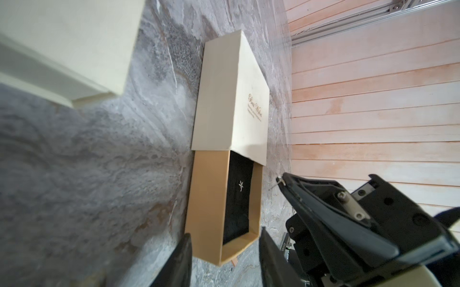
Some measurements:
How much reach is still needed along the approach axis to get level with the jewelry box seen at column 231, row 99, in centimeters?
5.5
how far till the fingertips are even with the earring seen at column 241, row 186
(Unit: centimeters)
6.3
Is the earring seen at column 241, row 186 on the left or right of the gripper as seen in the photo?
right
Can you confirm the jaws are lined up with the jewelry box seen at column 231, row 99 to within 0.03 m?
No.
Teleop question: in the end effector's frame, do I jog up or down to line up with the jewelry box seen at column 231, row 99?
up
